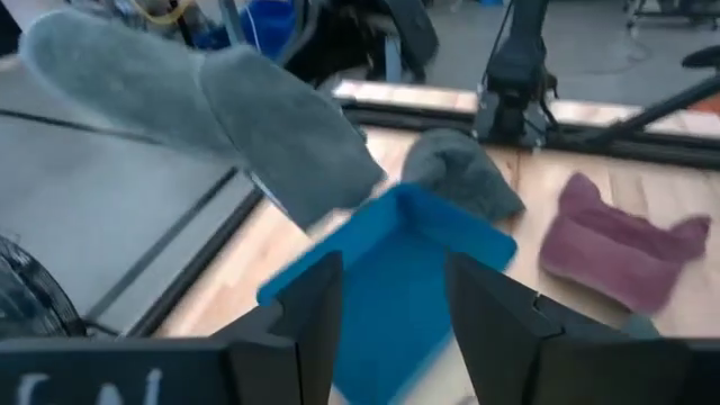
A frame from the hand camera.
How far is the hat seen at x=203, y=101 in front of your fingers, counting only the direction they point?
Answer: 8.3 centimeters
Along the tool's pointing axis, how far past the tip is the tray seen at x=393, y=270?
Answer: 32.8 centimeters
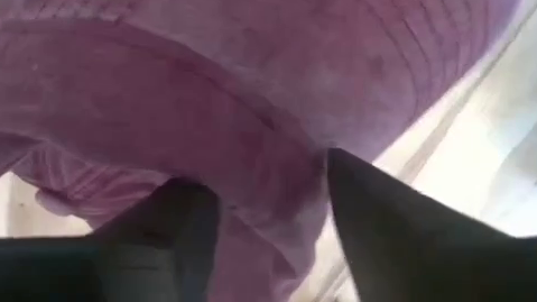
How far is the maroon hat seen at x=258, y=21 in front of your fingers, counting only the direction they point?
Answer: 1.3 centimeters
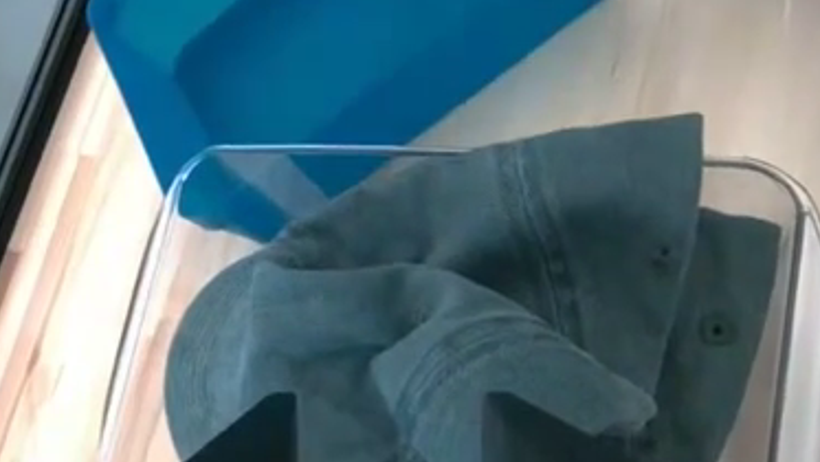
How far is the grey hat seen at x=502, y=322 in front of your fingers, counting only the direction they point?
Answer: 6.7 centimeters
